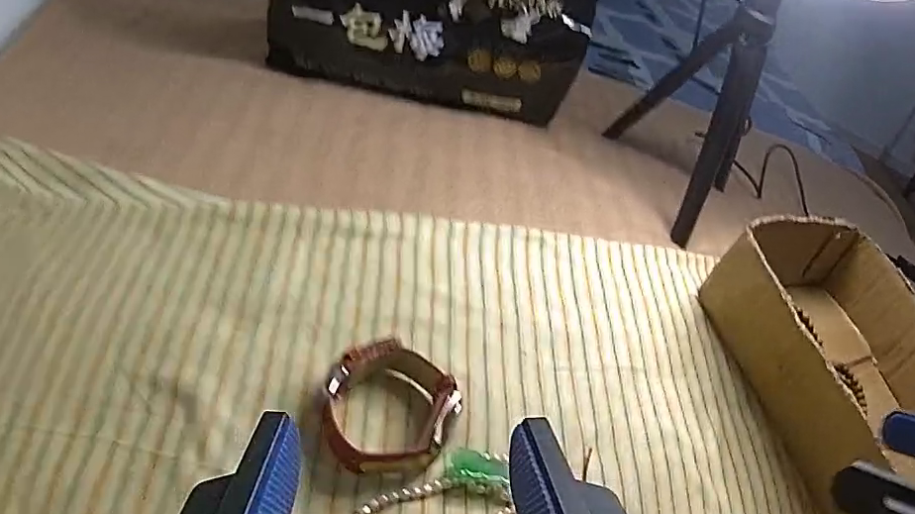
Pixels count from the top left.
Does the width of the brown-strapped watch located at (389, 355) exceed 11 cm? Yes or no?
No
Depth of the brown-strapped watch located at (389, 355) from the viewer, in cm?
26.4
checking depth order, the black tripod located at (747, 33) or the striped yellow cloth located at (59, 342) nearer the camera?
striped yellow cloth
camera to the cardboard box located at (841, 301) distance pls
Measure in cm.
39.3
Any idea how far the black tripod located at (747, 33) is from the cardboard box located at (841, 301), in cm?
22.0
